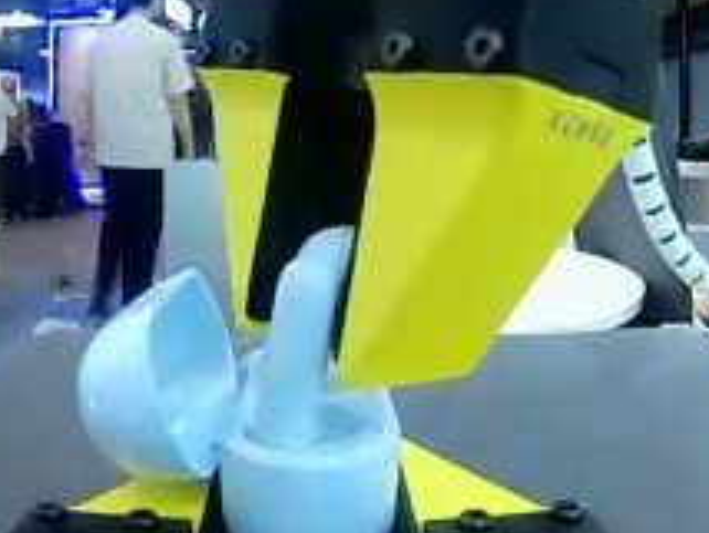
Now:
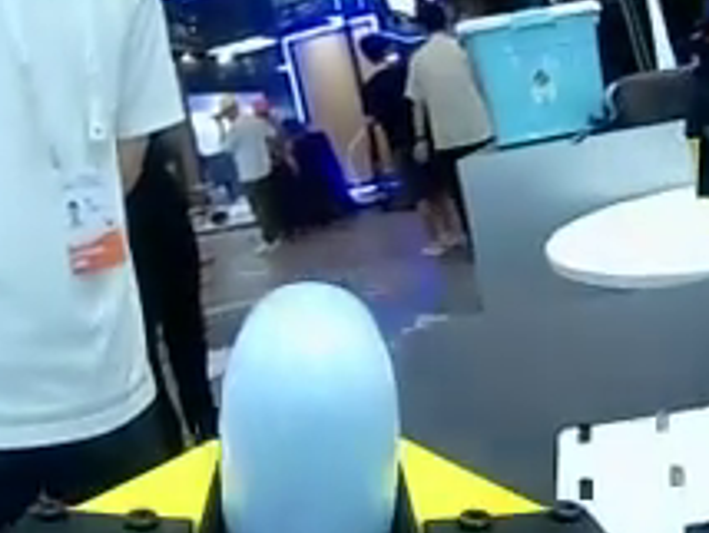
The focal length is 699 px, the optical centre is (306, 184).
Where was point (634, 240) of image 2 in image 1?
hidden
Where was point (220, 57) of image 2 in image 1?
out of view
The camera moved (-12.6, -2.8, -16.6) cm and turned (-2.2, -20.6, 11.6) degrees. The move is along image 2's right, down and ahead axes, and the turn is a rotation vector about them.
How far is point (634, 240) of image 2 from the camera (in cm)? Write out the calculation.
Same point in image 1: hidden, so can't triangulate
Depth: about 108.2 cm
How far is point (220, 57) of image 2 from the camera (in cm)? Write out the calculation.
Same point in image 1: out of view, so can't triangulate
Depth: about 673.4 cm
